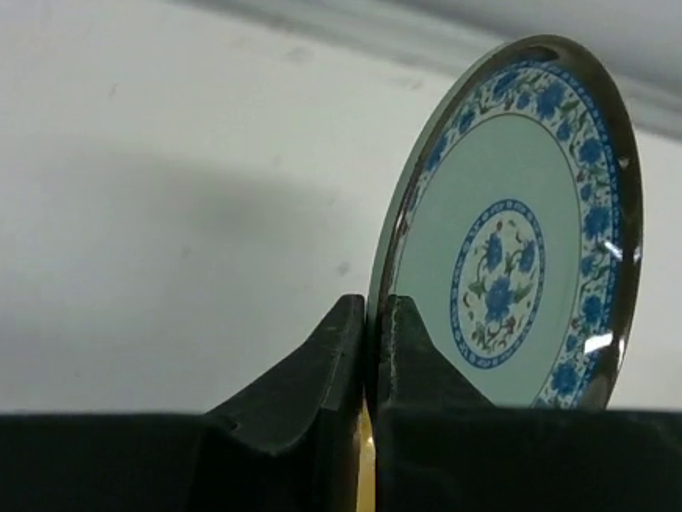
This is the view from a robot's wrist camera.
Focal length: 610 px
Which is nearest the camera out of the spot at pixel (74, 238) and the spot at pixel (316, 511)?
spot at pixel (316, 511)
i need the depth for the spot at pixel (588, 119)
I need it in inches. Just the number.
7.5
Compare the depth of the spot at pixel (660, 292) and the spot at pixel (86, 368); which is closer to the camera?
spot at pixel (86, 368)
The spot at pixel (19, 108) is how far from the camera, in inches? Just the number.
14.4
If I drew a straight line from the spot at pixel (660, 292) to the spot at pixel (588, 119), how long would it be, in inches? Just the number.
13.4
How far is the spot at pixel (204, 160) from me, looking through this camera, in inches? Just the number.
15.4
